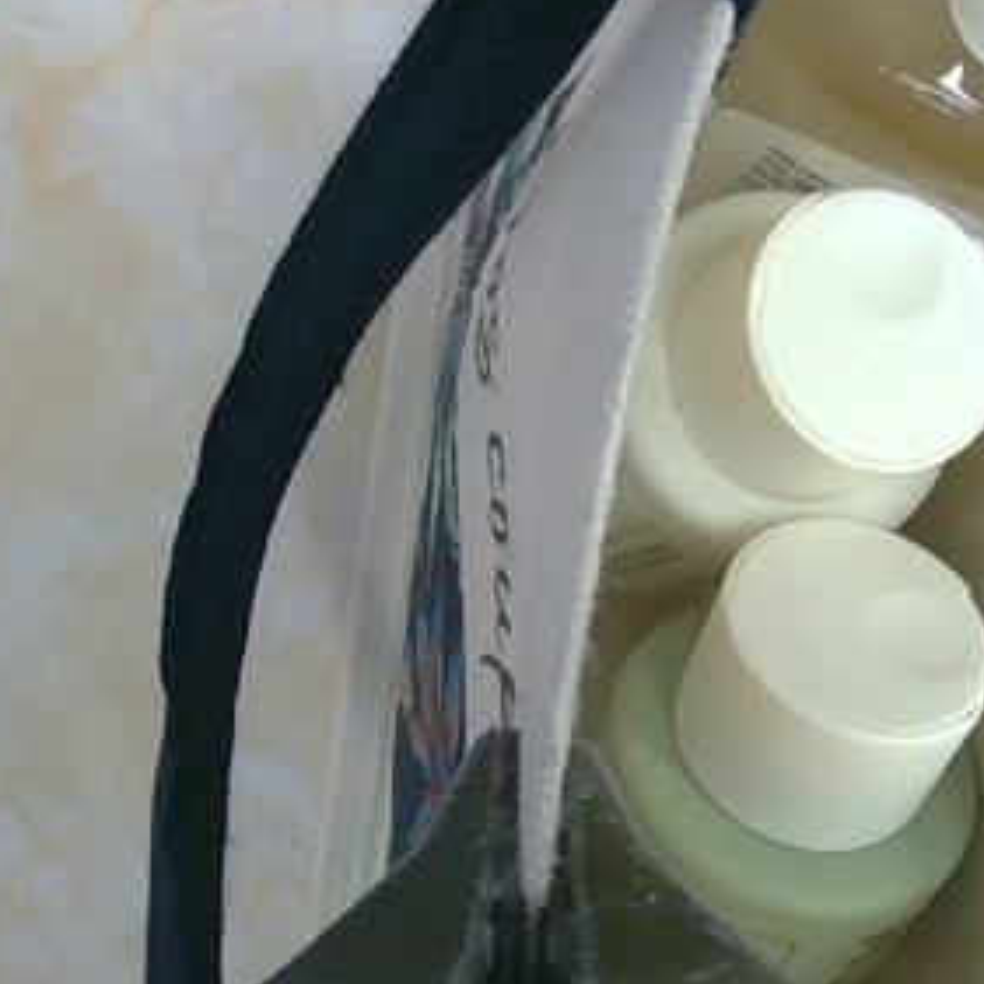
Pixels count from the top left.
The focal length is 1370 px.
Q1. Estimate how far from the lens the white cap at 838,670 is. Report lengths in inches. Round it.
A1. roughly 8 inches

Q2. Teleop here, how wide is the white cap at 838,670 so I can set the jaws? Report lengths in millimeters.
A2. roughly 43 millimeters

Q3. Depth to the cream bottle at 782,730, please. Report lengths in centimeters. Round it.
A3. roughly 21 centimeters

